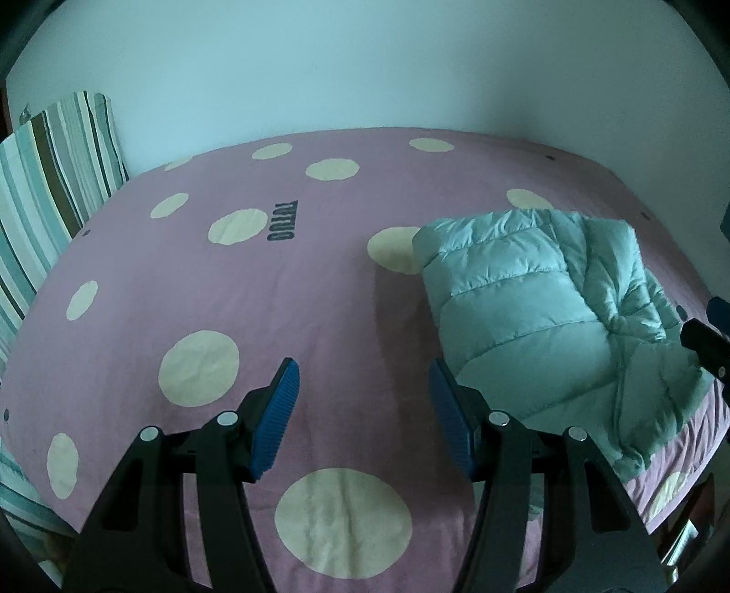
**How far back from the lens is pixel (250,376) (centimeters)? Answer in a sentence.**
The camera sees pixel (250,376) at a depth of 24.0 cm.

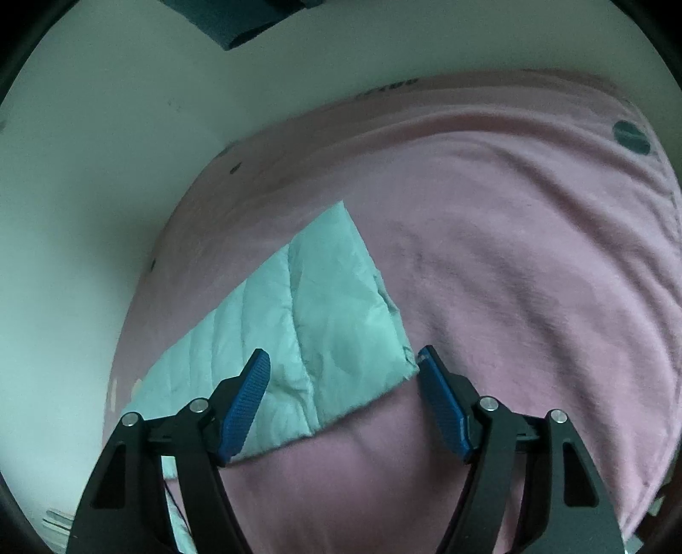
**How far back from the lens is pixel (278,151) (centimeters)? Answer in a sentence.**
The camera sees pixel (278,151) at a depth of 39.8 cm.

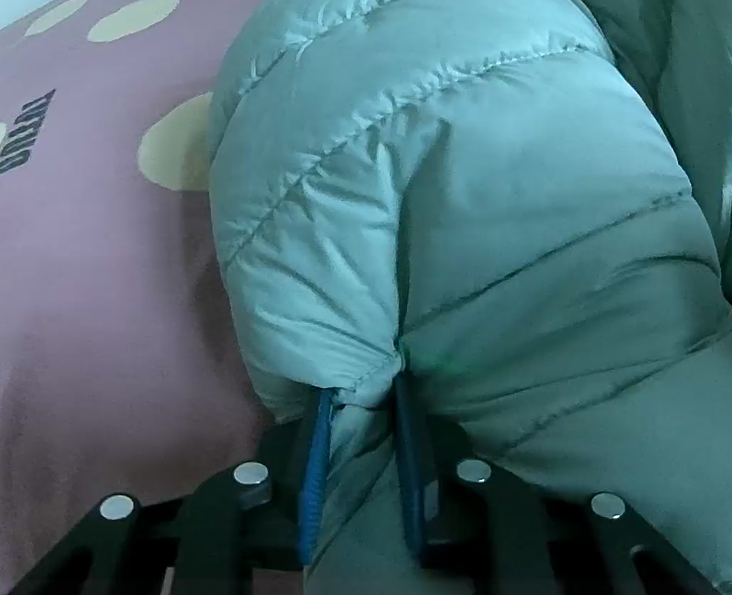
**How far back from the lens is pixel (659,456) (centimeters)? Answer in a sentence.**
The camera sees pixel (659,456) at a depth of 6.8 cm.

